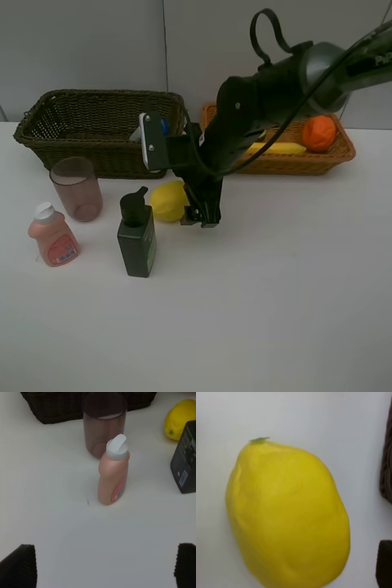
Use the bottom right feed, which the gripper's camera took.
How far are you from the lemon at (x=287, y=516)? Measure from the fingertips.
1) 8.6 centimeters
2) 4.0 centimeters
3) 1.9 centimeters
3
